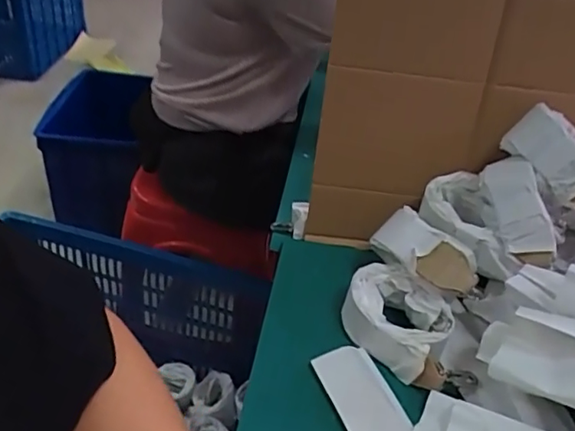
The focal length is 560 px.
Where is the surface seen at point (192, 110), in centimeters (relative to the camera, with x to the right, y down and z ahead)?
(-16.4, -18.0, 96.2)

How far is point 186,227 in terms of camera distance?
44.72 inches

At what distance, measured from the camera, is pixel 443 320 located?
0.511 metres

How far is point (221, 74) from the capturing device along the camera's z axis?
2.826 feet

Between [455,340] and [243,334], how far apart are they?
28.41 inches

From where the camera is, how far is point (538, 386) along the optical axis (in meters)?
0.425

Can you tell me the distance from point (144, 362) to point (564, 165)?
15.87 inches

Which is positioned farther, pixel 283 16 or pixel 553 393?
pixel 283 16

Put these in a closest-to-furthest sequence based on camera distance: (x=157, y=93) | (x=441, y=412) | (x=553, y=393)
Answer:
(x=553, y=393), (x=441, y=412), (x=157, y=93)

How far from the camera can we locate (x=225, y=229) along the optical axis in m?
1.174

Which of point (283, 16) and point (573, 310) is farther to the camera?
point (283, 16)

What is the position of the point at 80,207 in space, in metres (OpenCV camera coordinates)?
(-0.557, -0.022, 1.504)

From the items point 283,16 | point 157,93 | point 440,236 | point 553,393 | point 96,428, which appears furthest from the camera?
point 157,93

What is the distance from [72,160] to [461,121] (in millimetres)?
1181

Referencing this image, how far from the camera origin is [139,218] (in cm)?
115.9

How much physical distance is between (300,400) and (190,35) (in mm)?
693

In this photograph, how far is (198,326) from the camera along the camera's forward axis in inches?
46.73

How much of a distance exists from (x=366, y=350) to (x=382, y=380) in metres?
0.033

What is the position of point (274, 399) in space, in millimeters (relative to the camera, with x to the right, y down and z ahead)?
(-11, 163, 497)

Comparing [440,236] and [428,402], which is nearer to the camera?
[428,402]

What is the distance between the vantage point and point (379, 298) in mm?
538

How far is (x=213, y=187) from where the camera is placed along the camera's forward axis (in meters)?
1.126

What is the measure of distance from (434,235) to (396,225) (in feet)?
0.145
